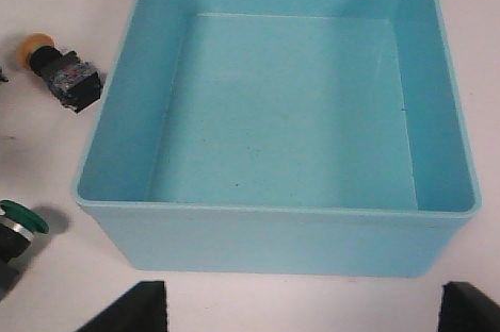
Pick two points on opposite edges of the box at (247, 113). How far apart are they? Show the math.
Physical size ≈ 23.4 cm
Opposite edges: (100, 113), (461, 113)
Size in the image = 461 - 100 = 361 px
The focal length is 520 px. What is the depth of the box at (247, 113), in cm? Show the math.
Depth = focal length · physical size / size in the image = 520 · 23.4 / 361 = 33.7 cm
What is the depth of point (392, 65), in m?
0.51
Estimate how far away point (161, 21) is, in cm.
45.0
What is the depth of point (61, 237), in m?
0.40
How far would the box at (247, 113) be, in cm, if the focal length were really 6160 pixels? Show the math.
Depth = focal length · physical size / size in the image = 6160 · 23.4 / 361 = 399.3 cm
